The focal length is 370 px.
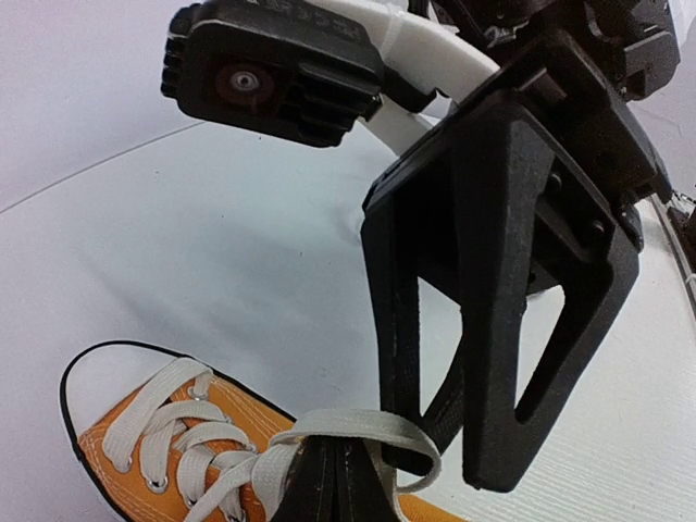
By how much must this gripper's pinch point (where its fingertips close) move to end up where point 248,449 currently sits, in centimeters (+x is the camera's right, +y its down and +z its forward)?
(-3.3, 1.9, 2.6)

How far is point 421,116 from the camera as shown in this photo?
11.9 cm

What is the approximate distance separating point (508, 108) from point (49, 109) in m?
0.520

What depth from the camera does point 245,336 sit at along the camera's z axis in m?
0.218

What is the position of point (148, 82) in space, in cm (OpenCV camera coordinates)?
(-28.7, -25.9, 46.7)

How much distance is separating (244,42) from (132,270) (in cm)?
23.8

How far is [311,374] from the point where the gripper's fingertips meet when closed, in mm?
110

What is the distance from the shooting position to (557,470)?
0.506 feet

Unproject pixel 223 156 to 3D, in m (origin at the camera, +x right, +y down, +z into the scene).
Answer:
(-0.142, -0.121, 0.430)

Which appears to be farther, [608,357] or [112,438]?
[608,357]

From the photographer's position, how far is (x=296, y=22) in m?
0.075

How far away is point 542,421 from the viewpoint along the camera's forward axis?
6.7 cm

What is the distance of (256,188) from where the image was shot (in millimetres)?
368

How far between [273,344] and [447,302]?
12.6cm

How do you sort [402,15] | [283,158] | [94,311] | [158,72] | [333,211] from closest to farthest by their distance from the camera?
[402,15] < [94,311] < [333,211] < [283,158] < [158,72]

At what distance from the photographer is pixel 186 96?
3.29 inches

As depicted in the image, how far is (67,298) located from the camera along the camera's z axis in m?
0.223

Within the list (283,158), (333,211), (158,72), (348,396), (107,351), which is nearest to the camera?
(107,351)

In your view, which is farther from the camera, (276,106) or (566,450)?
(566,450)

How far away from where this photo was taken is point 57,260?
0.255 metres

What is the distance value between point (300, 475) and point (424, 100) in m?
0.111

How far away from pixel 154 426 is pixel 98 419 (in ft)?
0.103

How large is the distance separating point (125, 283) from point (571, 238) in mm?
273

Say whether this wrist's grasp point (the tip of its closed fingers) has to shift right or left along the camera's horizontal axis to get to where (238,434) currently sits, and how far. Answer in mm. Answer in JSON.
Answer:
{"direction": "left", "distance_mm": 37}

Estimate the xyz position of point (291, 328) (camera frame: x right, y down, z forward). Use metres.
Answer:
(-0.029, 0.047, 0.227)

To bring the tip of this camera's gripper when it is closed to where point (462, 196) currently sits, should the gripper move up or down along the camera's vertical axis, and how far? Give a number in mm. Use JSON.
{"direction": "up", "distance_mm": 65}

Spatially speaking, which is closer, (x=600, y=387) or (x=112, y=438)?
(x=112, y=438)
